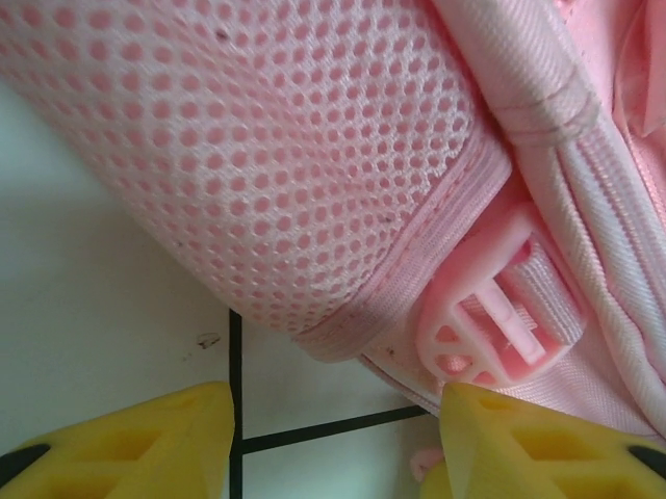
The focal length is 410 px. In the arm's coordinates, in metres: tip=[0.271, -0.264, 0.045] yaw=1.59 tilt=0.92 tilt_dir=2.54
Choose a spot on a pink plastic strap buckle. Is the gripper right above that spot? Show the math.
Pink plastic strap buckle: at (489, 322)
Going straight down, the gripper lands at: (265, 390)
Offset right in the picture ≈ 0.018 m
Offset up in the picture ≈ 0.017 m
Picture right, in the arm's axes = (cos(yaw), sin(yaw)) = (cos(1.59), sin(1.59)) = (-0.019, 1.000)
Picture up, in the arm's axes = (-sin(yaw), cos(yaw)) = (-1.000, -0.019)
Move = offset right × picture right + offset up × picture up = 0.018 × (-0.019, 1.000) + 0.017 × (-1.000, -0.019) = (-0.017, 0.018) m
Goal = tip + move = (0.271, -0.264) + (-0.017, 0.018) = (0.254, -0.246) m
Length of the move = √((-0.017)² + 0.018²) = 0.025 m
Lined up (within 0.02 m)? 0.025 ≥ 0.02, so no
